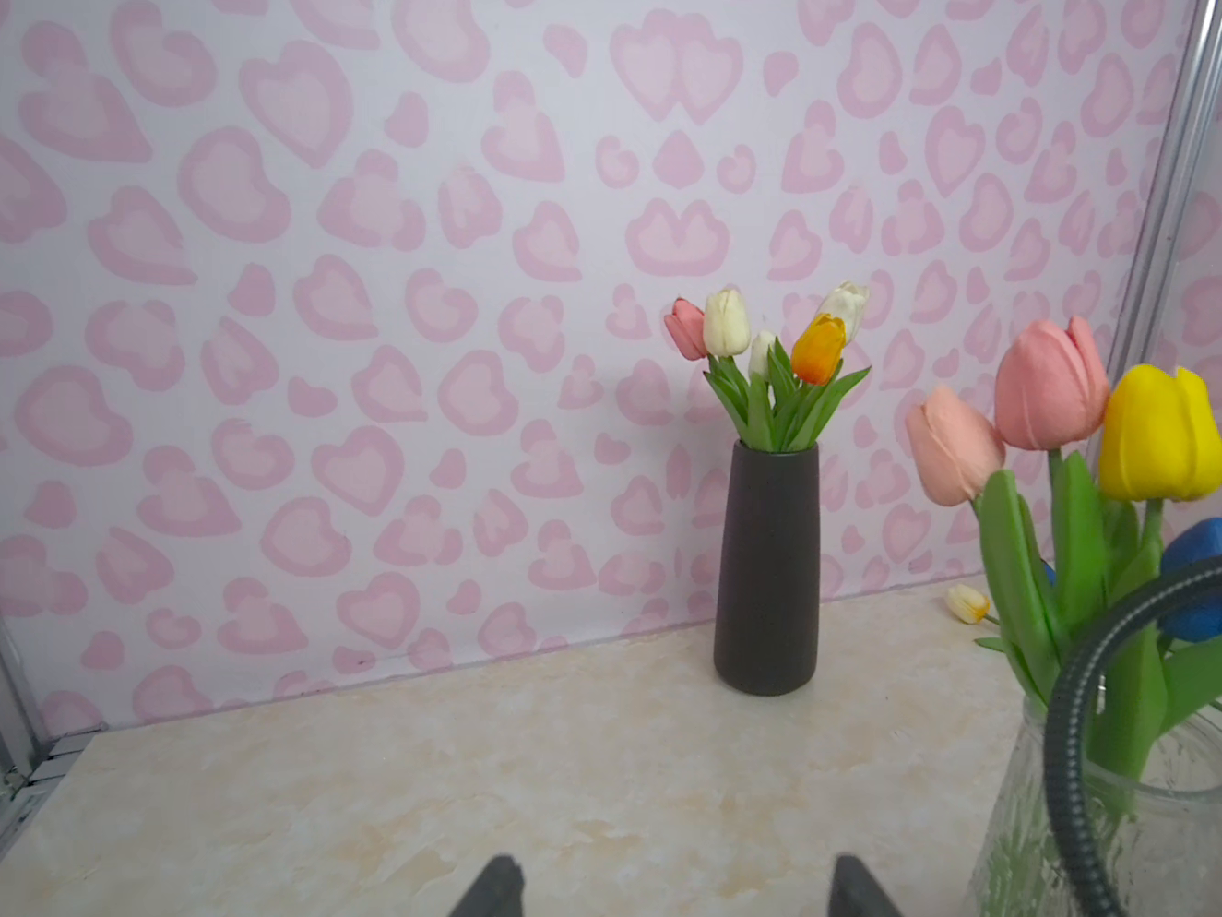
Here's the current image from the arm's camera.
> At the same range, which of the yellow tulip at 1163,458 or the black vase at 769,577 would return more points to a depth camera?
the black vase
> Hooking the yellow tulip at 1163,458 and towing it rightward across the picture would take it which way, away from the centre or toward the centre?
away from the centre
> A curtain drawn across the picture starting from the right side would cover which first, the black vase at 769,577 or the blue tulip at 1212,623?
the blue tulip
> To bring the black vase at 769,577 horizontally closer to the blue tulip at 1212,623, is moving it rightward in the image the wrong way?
no
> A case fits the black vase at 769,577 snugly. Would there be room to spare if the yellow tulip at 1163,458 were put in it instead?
yes
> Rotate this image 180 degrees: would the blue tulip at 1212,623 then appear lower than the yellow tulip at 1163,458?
no
